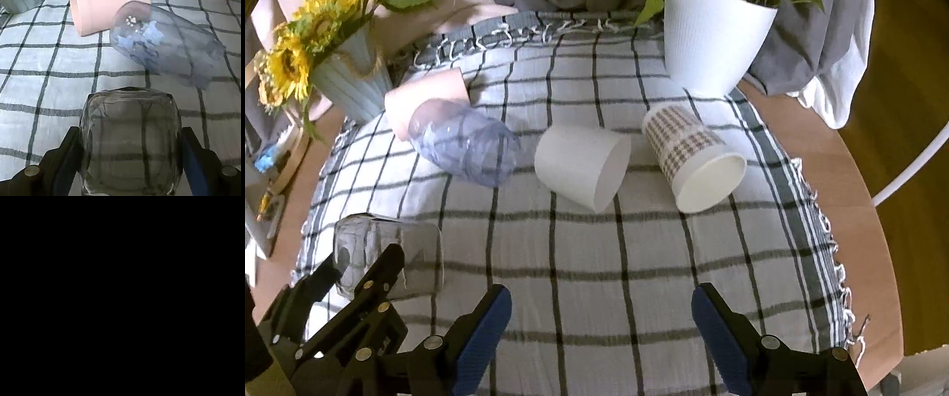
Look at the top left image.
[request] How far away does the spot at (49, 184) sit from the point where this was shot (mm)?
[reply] roughly 71 mm
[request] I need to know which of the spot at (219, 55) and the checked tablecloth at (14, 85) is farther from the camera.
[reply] the checked tablecloth at (14, 85)
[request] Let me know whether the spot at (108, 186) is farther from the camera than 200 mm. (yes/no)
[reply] no
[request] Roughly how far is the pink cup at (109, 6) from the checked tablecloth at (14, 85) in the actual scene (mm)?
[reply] roughly 160 mm
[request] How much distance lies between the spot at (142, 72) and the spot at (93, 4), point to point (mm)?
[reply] roughly 105 mm
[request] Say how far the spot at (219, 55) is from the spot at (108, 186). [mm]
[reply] roughly 169 mm
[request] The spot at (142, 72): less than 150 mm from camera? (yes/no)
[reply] no
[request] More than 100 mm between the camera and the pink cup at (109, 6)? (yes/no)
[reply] yes
